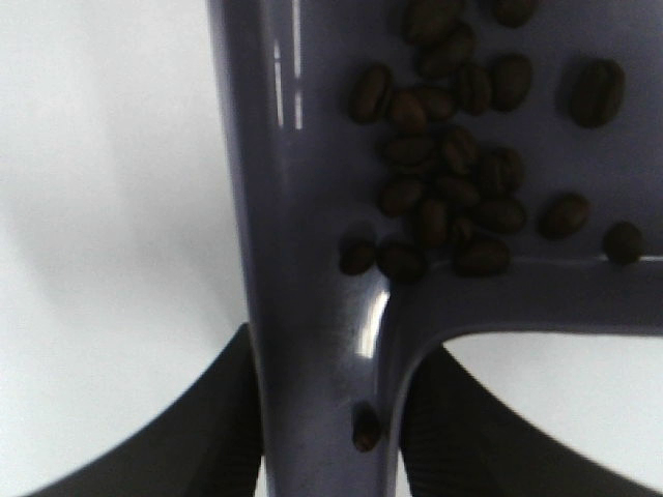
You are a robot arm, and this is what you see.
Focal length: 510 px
Query: Estimate the true distance between the pan located at (301, 207) and the surface at (262, 58). I need it in m.
Result: 0.031
Query: Find the distance between the surface at (213, 209) and the camera. I need it in m.
Result: 0.108
Query: In the actual world, the surface at (227, 477) is how far from the beans located at (448, 176)? I need it in m.
Result: 0.067
Query: Taking depth into account, what's the distance between the surface at (226, 322) and the surface at (572, 400)? I need it in m.
Result: 0.084
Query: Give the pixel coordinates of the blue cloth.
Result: Not in the image.
